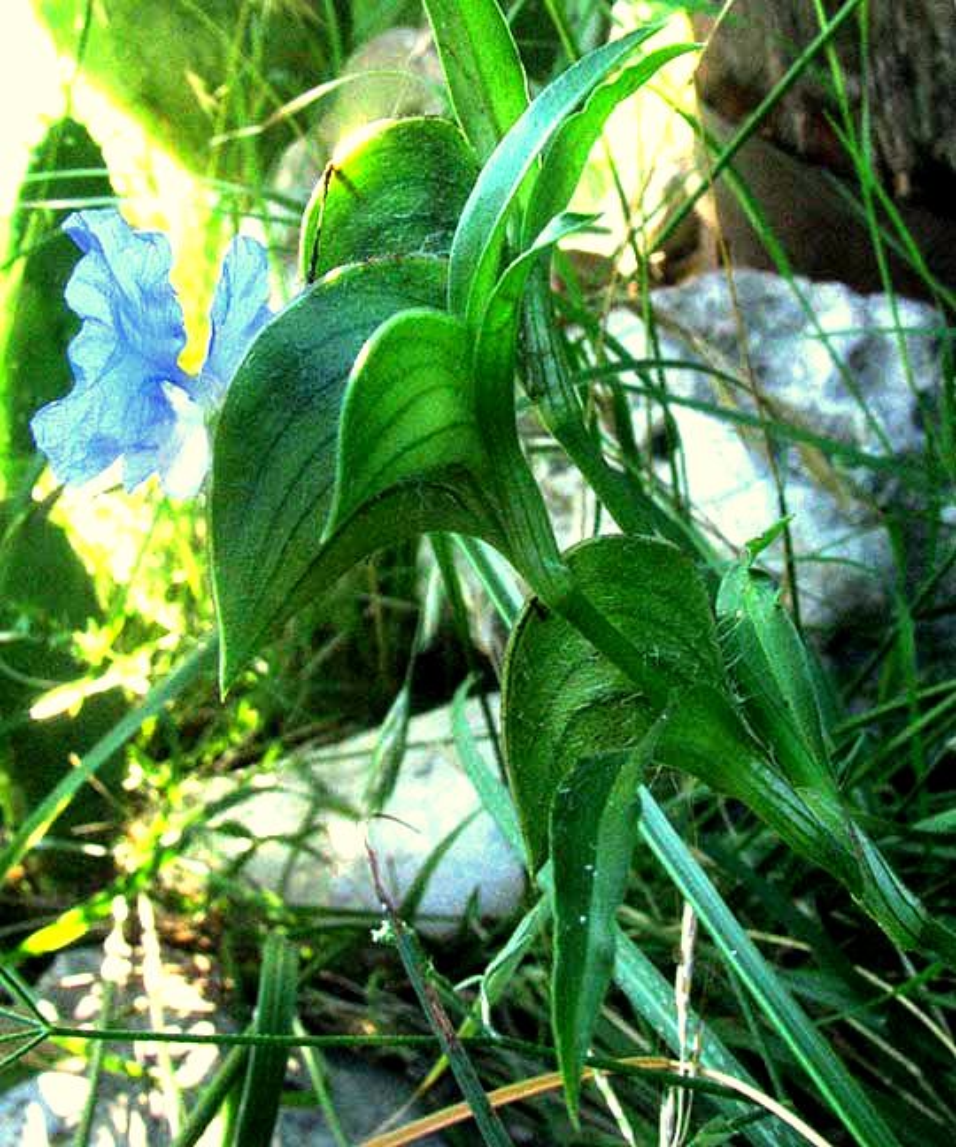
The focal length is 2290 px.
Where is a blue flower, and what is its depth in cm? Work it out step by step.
Pixel: (144, 356)
Endpoints: (123, 484), (169, 243)
Span in the image = sqrt((169 - 123)^2 + (484 - 243)^2) = 245 px
True span ≈ 2.7 cm
Depth = focal length * true span / span in the image = 2290 * 2.7 / 245 = 25.2 cm
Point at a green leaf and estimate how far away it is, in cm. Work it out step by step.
Pixel: (294, 445)
Endpoints: (223, 678), (358, 264)
Span in the image = sqrt((358 - 223)^2 + (678 - 264)^2) = 435 px
True span ≈ 4.4 cm
Depth = focal length * true span / span in the image = 2290 * 4.4 / 435 = 23.2 cm
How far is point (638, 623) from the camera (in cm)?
26.6
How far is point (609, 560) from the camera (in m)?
0.261
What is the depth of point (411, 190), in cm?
26.0
